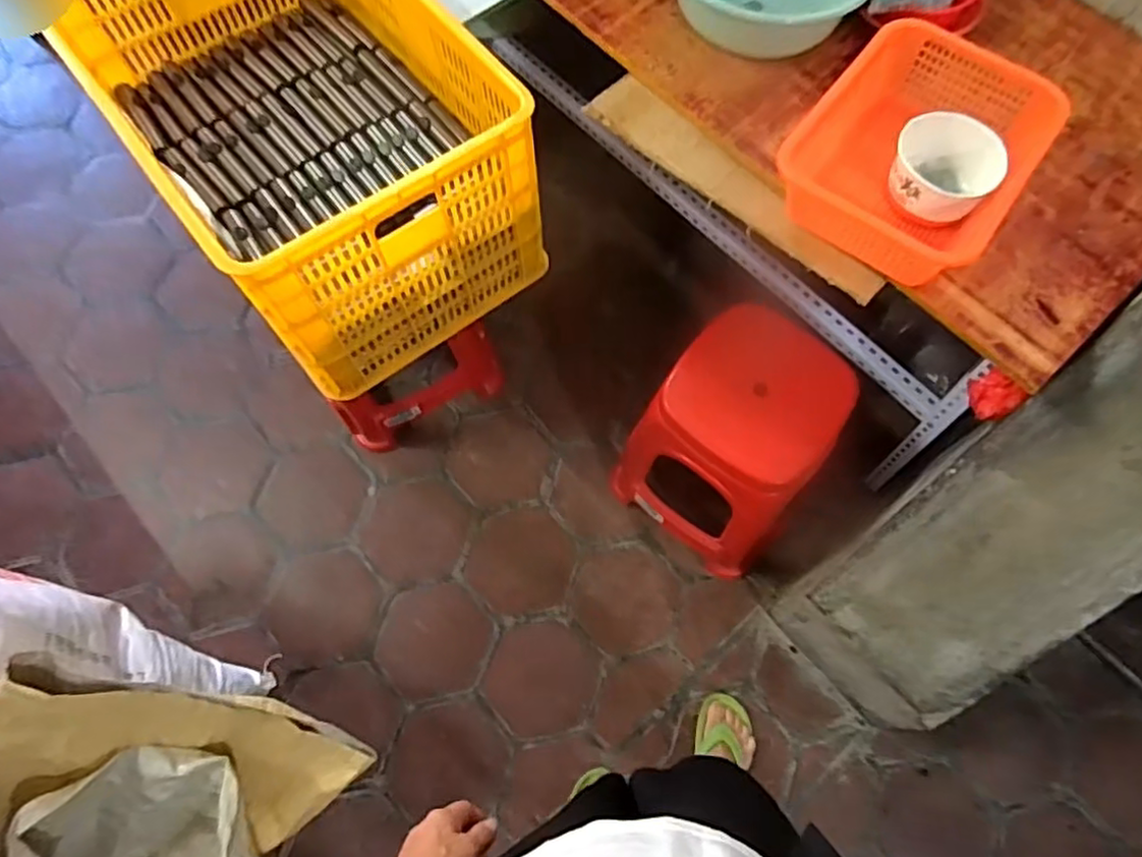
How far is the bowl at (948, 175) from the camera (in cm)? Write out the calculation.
Opposite edges: (889, 170), (1008, 170)
Physical size ≈ 14.8 cm
Size in the image = 1008 - 889 = 119 px
Focal length ≈ 660 px
Distance from the camera = focal length × physical size / size in the image = 660 × 14.8 / 119 = 82.1 cm
